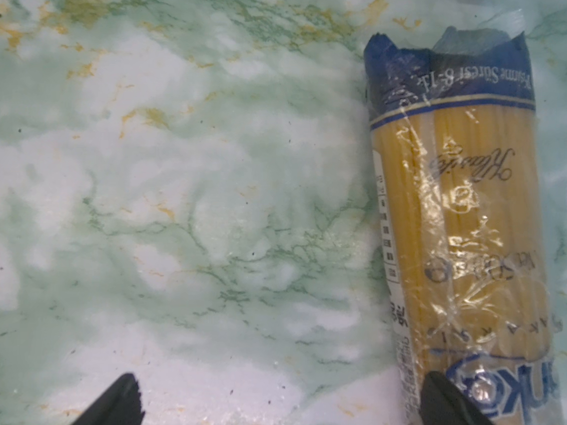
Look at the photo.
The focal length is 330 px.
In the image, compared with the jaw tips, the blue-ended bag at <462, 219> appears higher.
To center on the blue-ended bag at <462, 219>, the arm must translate right.
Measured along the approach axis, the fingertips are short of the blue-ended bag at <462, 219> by 1.8 inches.
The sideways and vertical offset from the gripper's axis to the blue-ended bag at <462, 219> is 2.8 inches to the right and 1.0 inches up.
